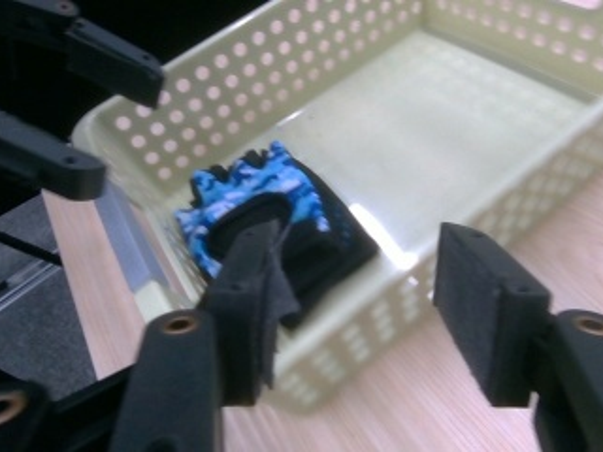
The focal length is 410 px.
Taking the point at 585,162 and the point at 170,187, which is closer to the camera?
the point at 585,162

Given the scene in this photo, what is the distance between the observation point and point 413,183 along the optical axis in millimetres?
259

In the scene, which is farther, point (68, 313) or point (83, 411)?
point (68, 313)

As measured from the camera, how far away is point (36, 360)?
105.4cm

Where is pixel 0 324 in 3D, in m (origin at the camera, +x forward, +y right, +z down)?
(1.155, -0.821, 0.271)

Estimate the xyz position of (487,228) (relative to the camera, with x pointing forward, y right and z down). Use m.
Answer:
(0.172, 0.080, 0.001)

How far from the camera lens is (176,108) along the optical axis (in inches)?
10.83

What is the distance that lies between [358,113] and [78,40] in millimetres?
190

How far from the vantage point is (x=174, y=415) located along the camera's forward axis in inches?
1.98

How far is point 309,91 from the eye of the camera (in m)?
0.323

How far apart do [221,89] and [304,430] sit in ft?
0.719

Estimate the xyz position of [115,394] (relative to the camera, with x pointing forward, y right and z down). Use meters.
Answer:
(0.064, -0.028, 0.026)

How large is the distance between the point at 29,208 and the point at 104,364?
138.7 centimetres

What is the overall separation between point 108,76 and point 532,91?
0.848 ft

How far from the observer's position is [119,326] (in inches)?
10.37

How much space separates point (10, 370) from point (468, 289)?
129.8 centimetres

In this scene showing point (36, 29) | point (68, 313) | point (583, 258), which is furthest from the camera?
point (68, 313)

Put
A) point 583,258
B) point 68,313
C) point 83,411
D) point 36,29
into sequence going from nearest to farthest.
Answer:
point 83,411, point 36,29, point 583,258, point 68,313

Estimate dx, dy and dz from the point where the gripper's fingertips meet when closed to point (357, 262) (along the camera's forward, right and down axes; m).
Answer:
(0.116, 0.017, 0.014)

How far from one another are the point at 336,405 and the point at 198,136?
0.201 m

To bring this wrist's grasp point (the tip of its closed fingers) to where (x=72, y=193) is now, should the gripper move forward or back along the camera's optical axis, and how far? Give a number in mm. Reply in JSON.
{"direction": "forward", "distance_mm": 47}

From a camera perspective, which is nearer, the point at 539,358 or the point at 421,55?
the point at 539,358

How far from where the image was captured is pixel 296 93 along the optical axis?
318 mm

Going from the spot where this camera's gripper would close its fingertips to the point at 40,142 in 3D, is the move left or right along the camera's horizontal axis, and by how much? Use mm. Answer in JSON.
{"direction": "left", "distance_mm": 106}

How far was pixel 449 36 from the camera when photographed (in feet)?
1.065

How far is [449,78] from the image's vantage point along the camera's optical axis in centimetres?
29.9

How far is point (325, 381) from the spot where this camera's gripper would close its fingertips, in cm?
9.2
